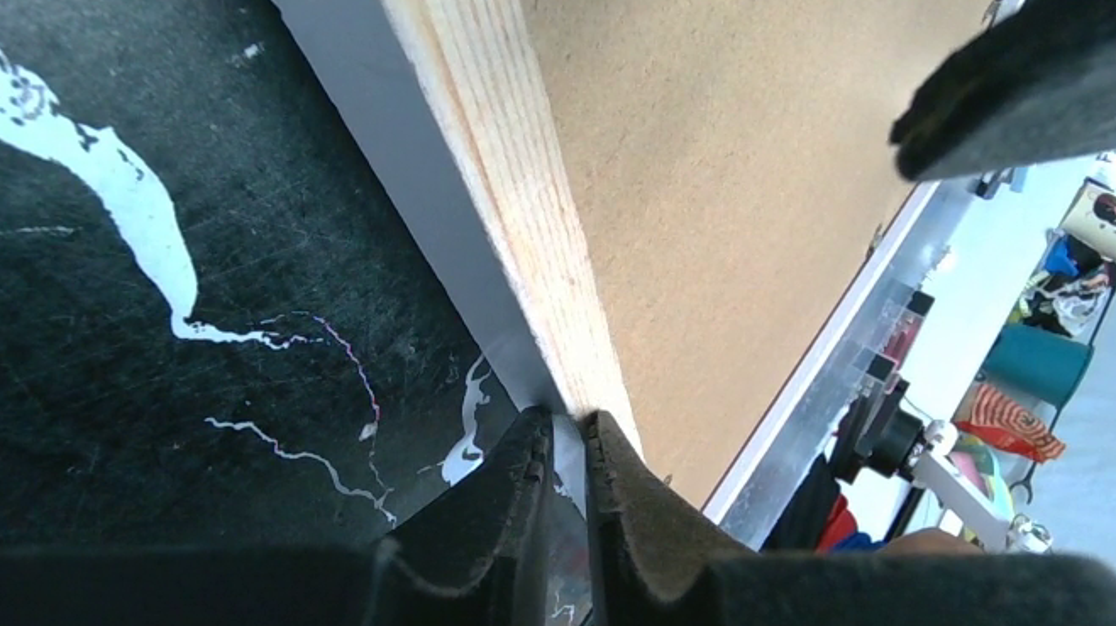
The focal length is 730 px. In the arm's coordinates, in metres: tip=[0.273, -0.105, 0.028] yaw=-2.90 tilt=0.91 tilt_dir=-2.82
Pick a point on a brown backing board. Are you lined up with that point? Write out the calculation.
Brown backing board: at (740, 43)
Where the gripper would land if lowered vertically: (512, 391)
Offset right in the image ~ 0.064 m
Offset up in the image ~ 0.055 m
Image right, in the arm's axes = (cos(yaw), sin(yaw)) = (cos(-2.90), sin(-2.90)) = (-0.971, -0.239)
Image up, in the arm's axes = (-sin(yaw), cos(yaw)) = (0.239, -0.971)
Move = offset right * image right + offset up * image up = 0.064 * (-0.971, -0.239) + 0.055 * (0.239, -0.971) = (-0.049, -0.069) m
Goal = tip + move = (0.273, -0.105) + (-0.049, -0.069) = (0.224, -0.174) m
Distance to move = sqrt((-0.049)**2 + (-0.069)**2) = 0.085 m
Lined up (within 0.02 m)? 0.085 >= 0.02, so no
